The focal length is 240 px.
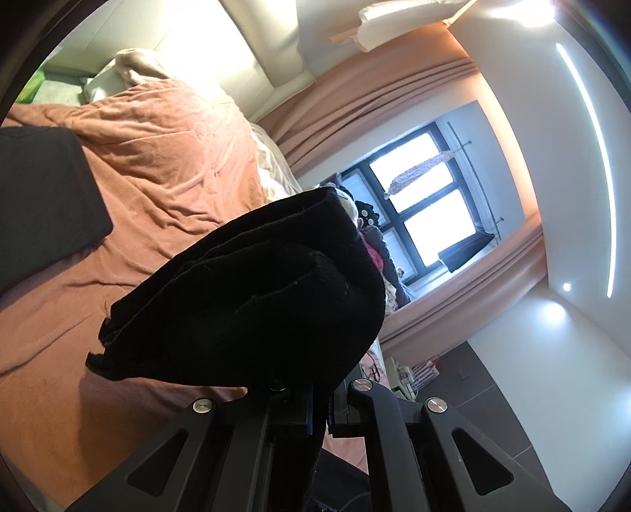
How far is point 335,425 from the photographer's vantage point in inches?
2.66

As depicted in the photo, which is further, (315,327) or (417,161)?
(417,161)

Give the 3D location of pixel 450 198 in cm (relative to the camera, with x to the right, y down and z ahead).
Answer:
(142.4, -77.7, 219.1)

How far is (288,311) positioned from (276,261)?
0.02 m

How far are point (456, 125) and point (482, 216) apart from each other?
101.6 centimetres

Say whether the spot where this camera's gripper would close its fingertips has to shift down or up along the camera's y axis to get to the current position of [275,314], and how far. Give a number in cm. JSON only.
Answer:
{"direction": "up", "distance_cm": 2.2}

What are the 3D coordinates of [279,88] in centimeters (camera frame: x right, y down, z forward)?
(-23.3, -115.3, 118.8)

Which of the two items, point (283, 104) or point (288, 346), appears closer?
point (288, 346)

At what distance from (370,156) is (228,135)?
1.85m

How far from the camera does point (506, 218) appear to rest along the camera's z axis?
1825 millimetres

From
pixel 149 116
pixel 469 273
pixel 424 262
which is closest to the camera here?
pixel 149 116

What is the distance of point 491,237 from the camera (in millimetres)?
1903

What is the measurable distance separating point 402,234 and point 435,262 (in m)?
0.53

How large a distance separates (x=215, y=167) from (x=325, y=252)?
26.82 inches

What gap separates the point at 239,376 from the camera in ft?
0.28

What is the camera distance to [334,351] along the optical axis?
3.14 inches

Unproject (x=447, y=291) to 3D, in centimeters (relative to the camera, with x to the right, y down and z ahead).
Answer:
(93.4, 13.9, 154.6)

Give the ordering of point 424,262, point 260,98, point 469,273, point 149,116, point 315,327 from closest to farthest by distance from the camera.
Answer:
point 315,327, point 149,116, point 260,98, point 469,273, point 424,262

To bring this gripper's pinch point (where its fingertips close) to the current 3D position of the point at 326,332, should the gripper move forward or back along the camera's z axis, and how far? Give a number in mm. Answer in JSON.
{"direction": "back", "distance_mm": 55}

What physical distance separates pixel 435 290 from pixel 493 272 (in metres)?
0.49

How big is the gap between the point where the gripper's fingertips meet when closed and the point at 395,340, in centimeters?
177.3

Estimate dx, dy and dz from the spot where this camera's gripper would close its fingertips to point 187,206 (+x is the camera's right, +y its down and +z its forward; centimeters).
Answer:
(-28.4, -18.1, 33.6)

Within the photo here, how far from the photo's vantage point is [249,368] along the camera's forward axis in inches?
3.32

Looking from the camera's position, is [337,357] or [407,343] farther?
[407,343]

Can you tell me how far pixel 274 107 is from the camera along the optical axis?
4.350 feet

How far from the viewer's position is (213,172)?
60.7 centimetres

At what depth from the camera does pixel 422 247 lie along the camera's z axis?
2.46 metres
